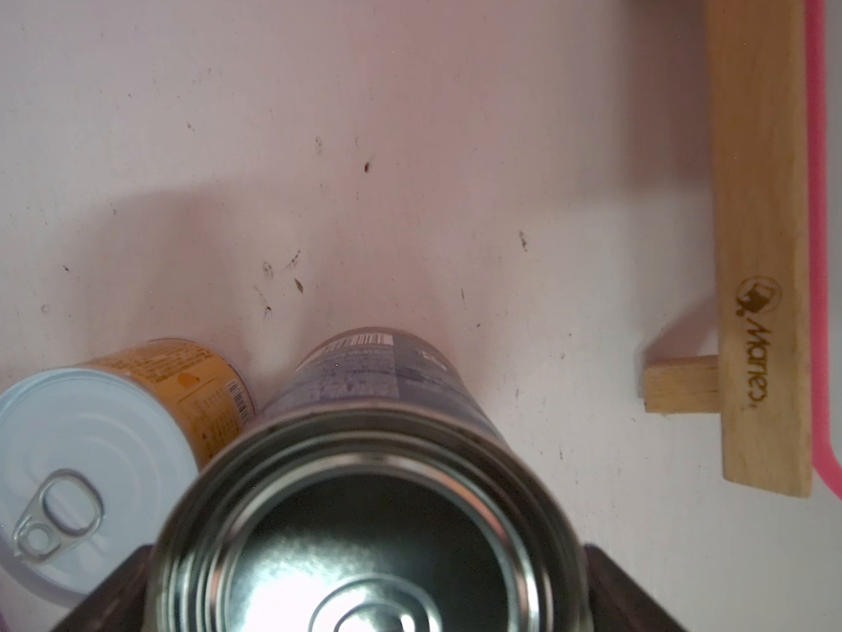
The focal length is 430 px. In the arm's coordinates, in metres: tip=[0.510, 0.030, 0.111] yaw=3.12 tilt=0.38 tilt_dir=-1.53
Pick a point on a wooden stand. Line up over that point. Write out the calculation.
Wooden stand: pixel (750, 384)
Spot straight below the gripper: (378, 571)
Offset right in the picture ≈ 0.111 m
Offset up in the picture ≈ 0.032 m
Picture right, in the arm's axes = (cos(yaw), sin(yaw)) = (cos(3.12), sin(3.12)) = (-1.000, 0.022)
Picture up, in the arm's axes = (-sin(yaw), cos(yaw)) = (-0.022, -1.000)
Move = offset right · picture right + offset up · picture up = 0.111 · (-1.000, 0.022) + 0.032 · (-0.022, -1.000) = (-0.112, -0.030) m
Goal = tip + move = (0.510, 0.030) + (-0.112, -0.030) = (0.398, 0.000) m
Length of the move = √((-0.112)² + (-0.030)²) = 0.116 m
Already lined up (within 0.02 m)? 0.116 ≥ 0.02, so no
